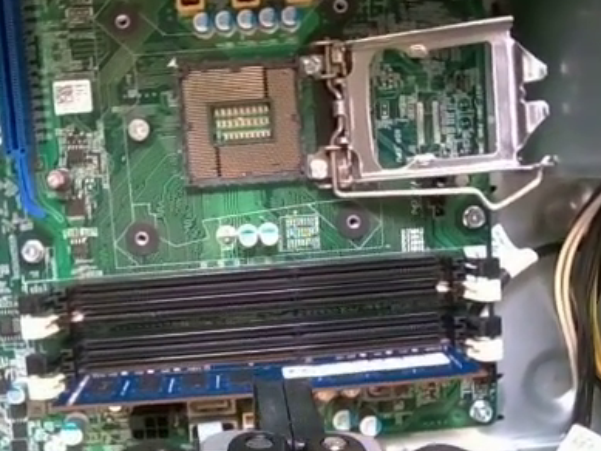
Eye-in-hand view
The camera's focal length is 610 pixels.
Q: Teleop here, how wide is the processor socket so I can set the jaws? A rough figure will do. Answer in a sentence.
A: I'd say 40 millimetres.
